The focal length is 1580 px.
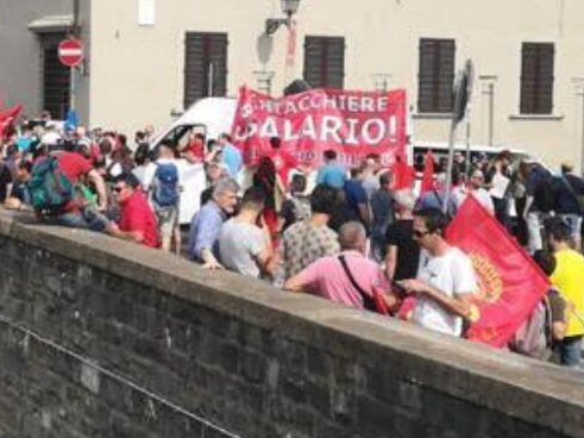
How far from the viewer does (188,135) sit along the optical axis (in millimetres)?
21982

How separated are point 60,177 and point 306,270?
1.66 m

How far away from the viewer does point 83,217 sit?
1079 cm

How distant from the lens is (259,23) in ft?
96.3

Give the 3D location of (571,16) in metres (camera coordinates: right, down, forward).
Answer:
(5.60, -4.11, 32.59)

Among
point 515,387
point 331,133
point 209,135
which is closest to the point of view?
point 515,387

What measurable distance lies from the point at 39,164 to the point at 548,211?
12.1 metres

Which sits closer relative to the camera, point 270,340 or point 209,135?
point 270,340

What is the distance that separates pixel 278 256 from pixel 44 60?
1926cm

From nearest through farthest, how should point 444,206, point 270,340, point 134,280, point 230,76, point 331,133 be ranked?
point 270,340 → point 134,280 → point 444,206 → point 331,133 → point 230,76

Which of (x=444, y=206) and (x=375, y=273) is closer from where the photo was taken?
(x=375, y=273)

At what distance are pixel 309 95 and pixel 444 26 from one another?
44.6 feet

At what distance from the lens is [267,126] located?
18.1 m

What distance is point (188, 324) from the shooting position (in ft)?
24.2

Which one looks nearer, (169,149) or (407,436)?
(407,436)

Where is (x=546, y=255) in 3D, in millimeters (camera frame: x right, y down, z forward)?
(2003, 278, 12933)

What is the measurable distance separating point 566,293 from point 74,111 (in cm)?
1717

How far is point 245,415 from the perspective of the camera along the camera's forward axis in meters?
6.90

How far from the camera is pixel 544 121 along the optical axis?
107ft

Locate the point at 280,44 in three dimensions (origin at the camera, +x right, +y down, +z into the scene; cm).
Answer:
(-22, -326, 2955)

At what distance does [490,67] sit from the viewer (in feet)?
105

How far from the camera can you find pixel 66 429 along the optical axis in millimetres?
8839

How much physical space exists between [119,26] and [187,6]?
1393mm
